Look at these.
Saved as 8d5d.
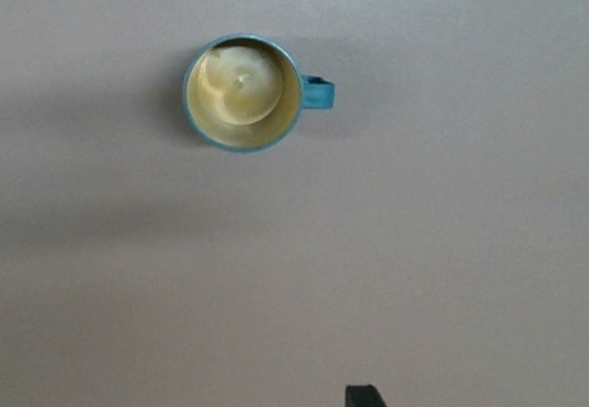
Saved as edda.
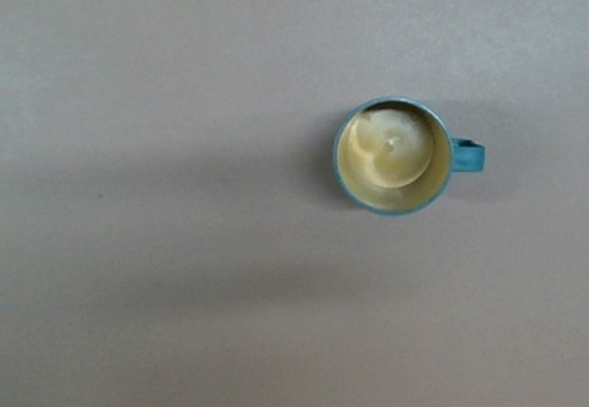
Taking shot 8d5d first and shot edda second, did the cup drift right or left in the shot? right
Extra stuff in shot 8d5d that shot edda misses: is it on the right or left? right
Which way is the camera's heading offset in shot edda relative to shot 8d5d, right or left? left
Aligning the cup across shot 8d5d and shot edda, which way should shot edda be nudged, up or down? up
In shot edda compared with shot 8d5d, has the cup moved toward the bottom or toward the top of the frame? toward the bottom
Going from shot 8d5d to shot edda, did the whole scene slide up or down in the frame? down
